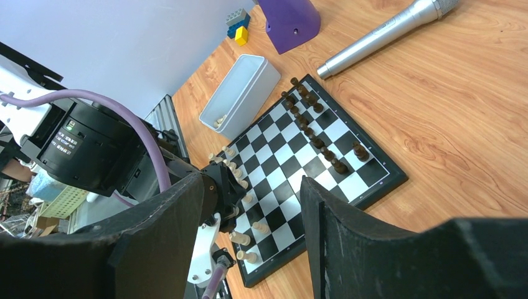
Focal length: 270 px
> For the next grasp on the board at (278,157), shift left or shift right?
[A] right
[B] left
A
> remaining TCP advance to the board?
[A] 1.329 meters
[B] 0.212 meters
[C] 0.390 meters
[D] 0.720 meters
B
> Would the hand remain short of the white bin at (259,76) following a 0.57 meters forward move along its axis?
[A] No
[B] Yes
A
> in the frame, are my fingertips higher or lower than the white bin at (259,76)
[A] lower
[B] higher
A
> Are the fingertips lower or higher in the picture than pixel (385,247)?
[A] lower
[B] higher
B
